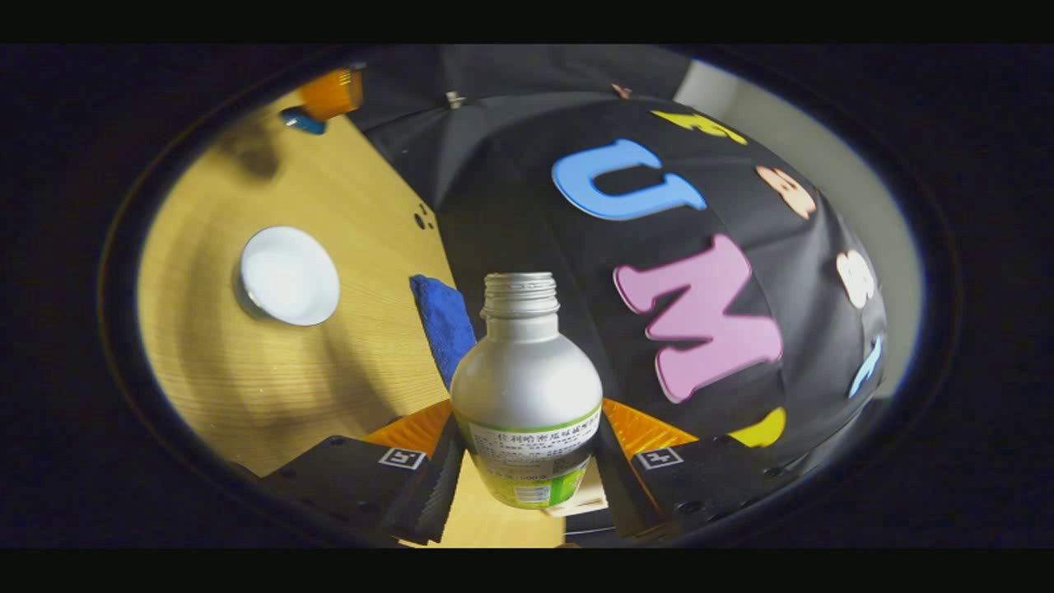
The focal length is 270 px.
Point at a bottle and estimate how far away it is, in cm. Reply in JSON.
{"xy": [524, 385], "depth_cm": 9.3}
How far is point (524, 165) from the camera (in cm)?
64.8
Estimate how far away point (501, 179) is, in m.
0.672
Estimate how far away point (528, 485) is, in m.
0.102
